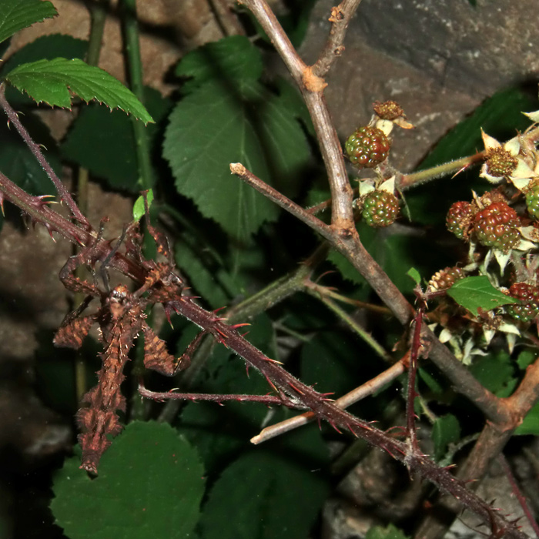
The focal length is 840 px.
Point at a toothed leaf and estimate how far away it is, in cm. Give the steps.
Pixel: (75, 82)
Edge pixels: (10, 71), (150, 116)
Apparent span = √((150 - 10)² + (116 - 71)²) = 147 px
Actual span ≈ 4.0 cm
Distance = focal length · actual span / apparent span = 840 · 4.0 / 147 = 22.9 cm
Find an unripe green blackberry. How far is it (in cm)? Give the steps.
Pixel: (497, 226)
Edge pixels: (483, 209), (513, 246)
Apparent span = √((513 - 483)² + (246 - 209)²) = 48 px
Actual span ≈ 1.2 cm
Distance = focal length · actual span / apparent span = 840 · 1.2 / 48 = 21.0 cm
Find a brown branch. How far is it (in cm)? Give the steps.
Pixel: (215, 396)
Edge pixels: (138, 392), (300, 406)
Apparent span = √((300 - 138)² + (406 - 392)²) = 163 px
Actual span ≈ 4.0 cm
Distance = focal length · actual span / apparent span = 840 · 4.0 / 163 = 20.6 cm
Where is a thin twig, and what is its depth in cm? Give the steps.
Pixel: (339, 402)
Edge pixels: (251, 442), (406, 365)
Apparent span = √((406 - 251)² + (442 - 365)²) = 173 px
Actual span ≈ 4.8 cm
Distance = focal length · actual span / apparent span = 840 · 4.8 / 173 = 23.3 cm
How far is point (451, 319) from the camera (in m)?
0.246
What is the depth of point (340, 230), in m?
0.212
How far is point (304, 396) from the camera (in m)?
0.205
